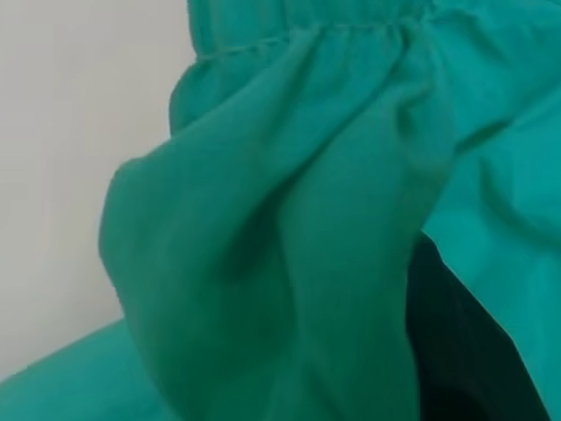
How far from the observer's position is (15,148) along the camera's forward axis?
0.242 meters

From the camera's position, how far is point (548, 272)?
14.9 cm

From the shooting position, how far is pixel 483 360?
0.064 metres

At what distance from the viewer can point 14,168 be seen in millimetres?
236

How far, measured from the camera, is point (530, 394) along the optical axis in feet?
0.208

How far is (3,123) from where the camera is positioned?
25.0cm

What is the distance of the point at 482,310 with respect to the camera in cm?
7.0

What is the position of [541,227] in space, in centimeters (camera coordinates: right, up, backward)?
(7.4, -0.5, -15.1)

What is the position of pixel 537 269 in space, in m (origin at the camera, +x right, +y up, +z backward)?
(0.072, -0.017, -0.149)

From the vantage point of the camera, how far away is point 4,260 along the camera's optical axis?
21.7 centimetres

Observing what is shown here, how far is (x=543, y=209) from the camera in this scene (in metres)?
0.152
